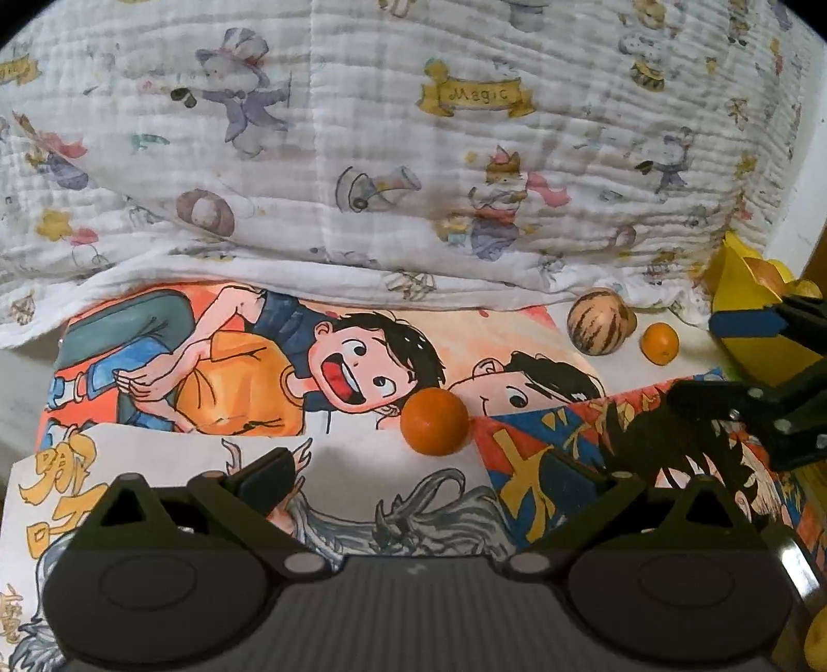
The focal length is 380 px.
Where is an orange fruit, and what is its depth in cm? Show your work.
Pixel: (434, 423)
Endpoints: (400, 422), (470, 422)
Size in pixels = 470 - 400 = 70 px
Real size ~ 3.4 cm
Distance from the camera = focal length * real size / size in pixels = 380 * 3.4 / 70 = 18.5 cm
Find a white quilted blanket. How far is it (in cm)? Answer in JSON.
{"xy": [363, 152], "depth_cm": 18.1}
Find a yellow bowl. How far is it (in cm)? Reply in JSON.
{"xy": [739, 290], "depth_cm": 26.7}
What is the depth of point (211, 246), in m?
0.205
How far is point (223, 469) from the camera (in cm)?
15.6
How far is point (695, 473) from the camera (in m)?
0.196
